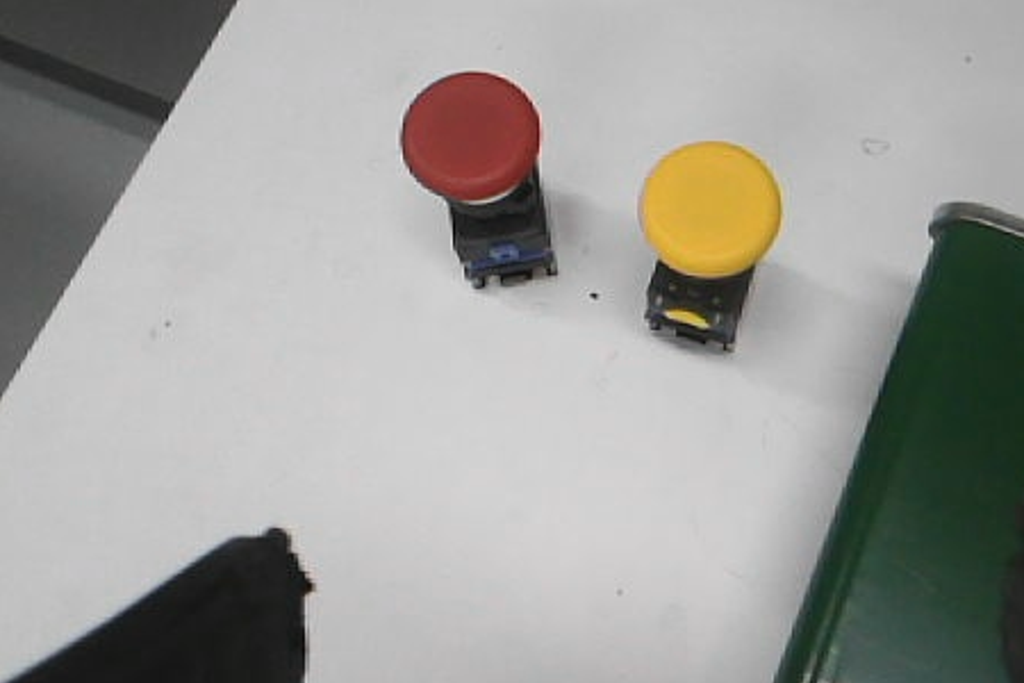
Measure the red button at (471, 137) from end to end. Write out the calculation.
True size ≈ 3.8 cm
Edge pixels: (401, 137), (540, 137)
Size in the image = 540 - 401 = 139 px
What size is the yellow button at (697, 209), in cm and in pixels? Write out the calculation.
True size ≈ 3.7 cm
Edge pixels: (640, 209), (779, 209)
Size in the image = 779 - 640 = 139 px
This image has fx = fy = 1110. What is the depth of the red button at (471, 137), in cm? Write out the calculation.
Distance from the camera = focal length × true size / size in the image = 1110 × 3.8 / 139 = 30.3 cm
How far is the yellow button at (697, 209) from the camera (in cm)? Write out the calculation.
Distance from the camera = focal length × true size / size in the image = 1110 × 3.7 / 139 = 29.5 cm
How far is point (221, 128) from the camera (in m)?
0.39
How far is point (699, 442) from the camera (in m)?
0.35
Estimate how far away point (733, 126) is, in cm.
38.4
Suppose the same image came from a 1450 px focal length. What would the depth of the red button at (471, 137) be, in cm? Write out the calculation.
Distance from the camera = focal length × true size / size in the image = 1450 × 3.8 / 139 = 39.6 cm
